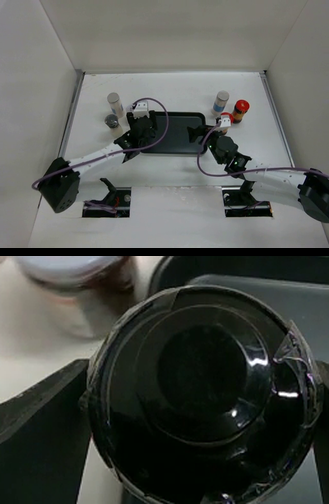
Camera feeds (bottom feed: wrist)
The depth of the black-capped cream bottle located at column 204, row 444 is 11.5 cm.
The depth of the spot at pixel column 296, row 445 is 11.6 cm.
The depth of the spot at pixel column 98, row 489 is 29.3 cm.
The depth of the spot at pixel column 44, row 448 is 11.0 cm.
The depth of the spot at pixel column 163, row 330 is 12.1 cm.
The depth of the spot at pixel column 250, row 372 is 11.5 cm.
